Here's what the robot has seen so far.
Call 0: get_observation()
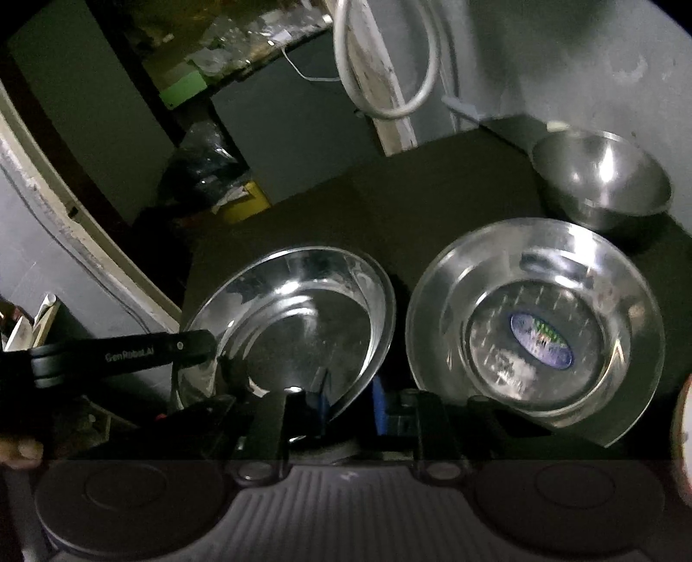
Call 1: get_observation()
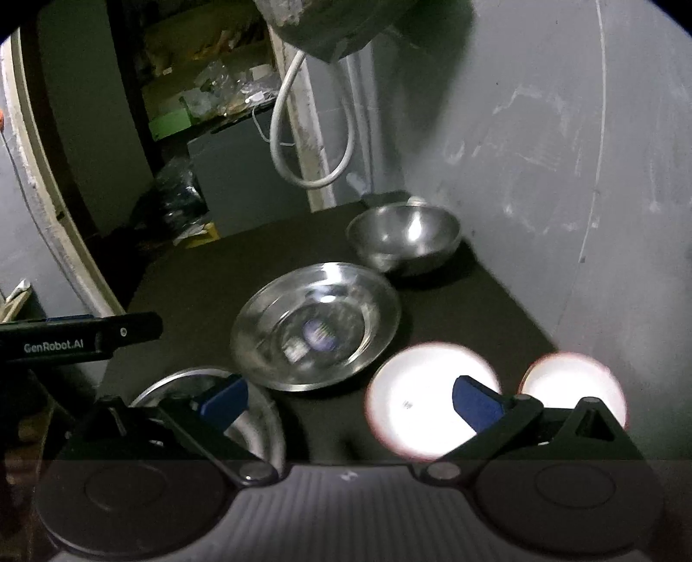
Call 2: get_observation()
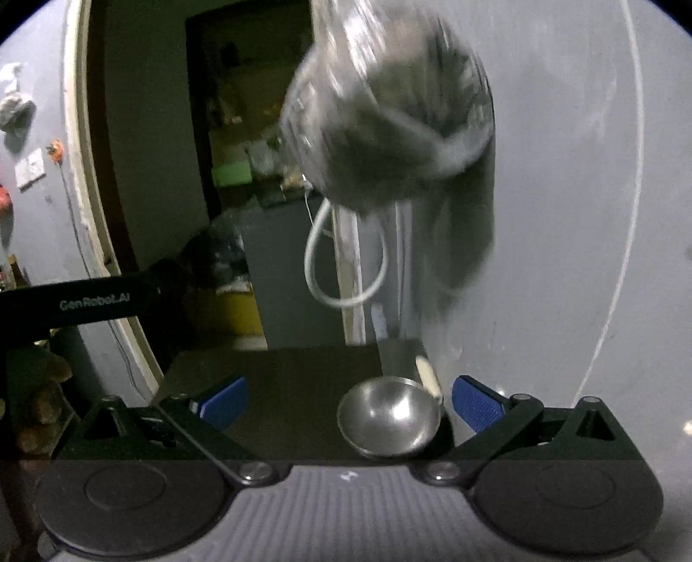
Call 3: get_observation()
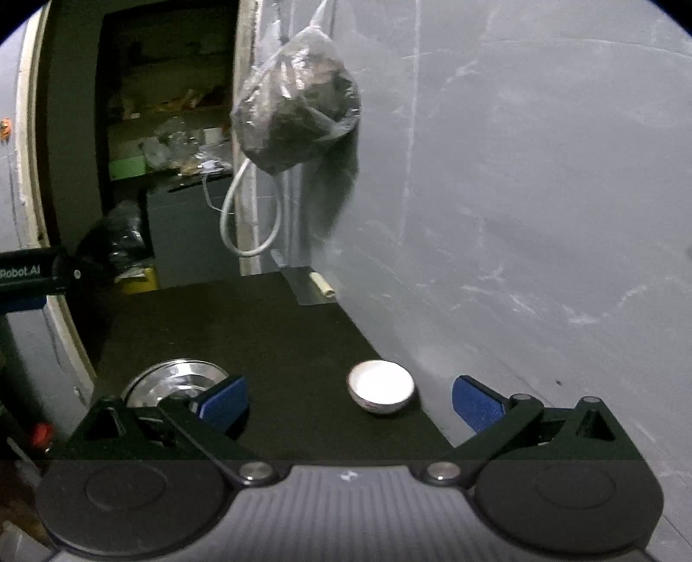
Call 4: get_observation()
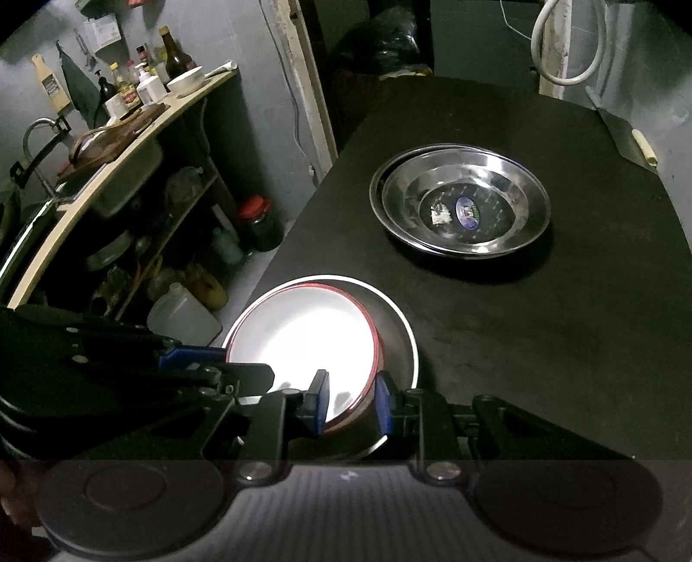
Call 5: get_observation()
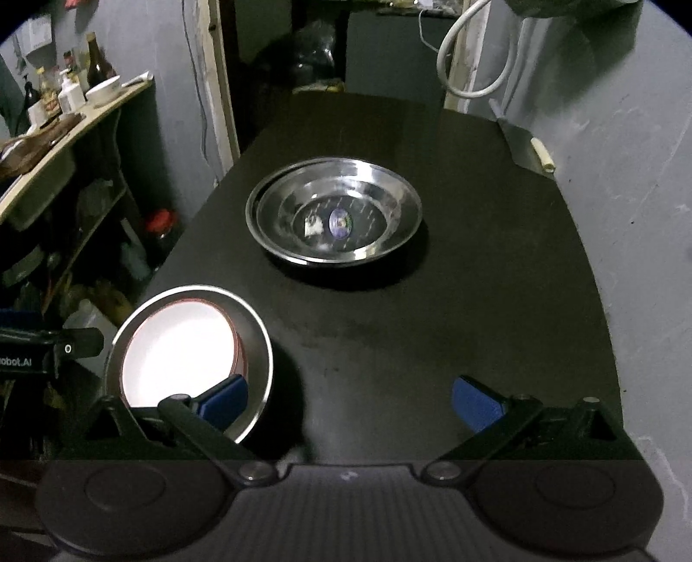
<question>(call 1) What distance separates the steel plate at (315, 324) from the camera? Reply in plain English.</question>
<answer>The steel plate at (315, 324) sits 12.5 in from the camera.</answer>
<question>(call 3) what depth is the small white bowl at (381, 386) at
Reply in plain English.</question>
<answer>The camera sees the small white bowl at (381, 386) at a depth of 16.2 in.</answer>
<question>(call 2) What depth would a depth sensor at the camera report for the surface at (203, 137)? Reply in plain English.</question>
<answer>The distance between the lens and the surface at (203, 137) is 64.7 in.</answer>
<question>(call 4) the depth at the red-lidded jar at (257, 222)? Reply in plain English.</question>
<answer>The estimated depth of the red-lidded jar at (257, 222) from the camera is 49.3 in.</answer>
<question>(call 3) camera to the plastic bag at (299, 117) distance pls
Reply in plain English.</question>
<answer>The depth of the plastic bag at (299, 117) is 16.5 in.</answer>
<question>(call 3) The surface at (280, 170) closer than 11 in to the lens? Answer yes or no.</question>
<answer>No</answer>
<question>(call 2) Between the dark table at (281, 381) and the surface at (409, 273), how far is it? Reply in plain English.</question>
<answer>The real-world distance between the surface at (409, 273) and the dark table at (281, 381) is approximately 12.5 in.</answer>
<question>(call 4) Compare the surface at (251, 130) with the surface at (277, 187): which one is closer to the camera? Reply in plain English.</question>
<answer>Checking the surface at (251, 130) against the surface at (277, 187), the one with less depth is the surface at (251, 130).</answer>
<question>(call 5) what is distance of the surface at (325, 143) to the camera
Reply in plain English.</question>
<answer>The z-distance from the camera to the surface at (325, 143) is 16.8 in.</answer>
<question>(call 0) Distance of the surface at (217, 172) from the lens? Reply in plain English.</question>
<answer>The camera sees the surface at (217, 172) at a depth of 52.8 in.</answer>
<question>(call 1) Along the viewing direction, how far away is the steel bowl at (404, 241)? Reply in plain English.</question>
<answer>The range from the camera to the steel bowl at (404, 241) is 14.4 in.</answer>
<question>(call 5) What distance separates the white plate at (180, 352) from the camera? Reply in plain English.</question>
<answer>The depth of the white plate at (180, 352) is 7.1 in.</answer>
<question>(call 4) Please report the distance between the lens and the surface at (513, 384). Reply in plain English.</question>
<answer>The surface at (513, 384) appears at a camera distance of 8.1 in.</answer>
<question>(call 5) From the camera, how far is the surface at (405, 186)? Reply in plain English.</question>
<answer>The distance between the lens and the surface at (405, 186) is 12.5 in.</answer>
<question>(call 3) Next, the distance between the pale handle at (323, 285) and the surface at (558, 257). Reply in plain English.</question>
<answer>Going straight from the pale handle at (323, 285) to the surface at (558, 257) covers 20.2 in.</answer>
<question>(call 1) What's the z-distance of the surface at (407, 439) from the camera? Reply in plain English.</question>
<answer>The surface at (407, 439) lies at roughly 7.5 in from the camera.</answer>
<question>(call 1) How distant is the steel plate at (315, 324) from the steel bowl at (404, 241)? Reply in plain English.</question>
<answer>Straight-line distance, the steel bowl at (404, 241) to the steel plate at (315, 324): 5.6 in.</answer>
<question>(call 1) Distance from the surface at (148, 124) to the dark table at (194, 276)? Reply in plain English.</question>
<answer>distance from the dark table at (194, 276) to the surface at (148, 124) is roughly 66.7 in</answer>
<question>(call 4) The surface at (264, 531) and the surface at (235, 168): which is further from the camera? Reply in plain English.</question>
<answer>Between the surface at (264, 531) and the surface at (235, 168), the greater distance from the camera belongs to the surface at (235, 168).</answer>
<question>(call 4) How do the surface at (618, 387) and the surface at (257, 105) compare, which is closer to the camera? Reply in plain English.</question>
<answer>Looking at the surface at (618, 387) and the surface at (257, 105), what sits nearer the lens is the surface at (618, 387).</answer>
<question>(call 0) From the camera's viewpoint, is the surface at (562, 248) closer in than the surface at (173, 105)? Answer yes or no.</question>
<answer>Yes</answer>
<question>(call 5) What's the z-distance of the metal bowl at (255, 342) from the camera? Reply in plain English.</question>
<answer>The estimated depth of the metal bowl at (255, 342) from the camera is 7.5 in.</answer>
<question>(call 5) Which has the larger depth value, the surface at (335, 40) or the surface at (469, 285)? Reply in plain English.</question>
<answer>Of the surface at (335, 40) and the surface at (469, 285), the one farther from the camera is the surface at (335, 40).</answer>
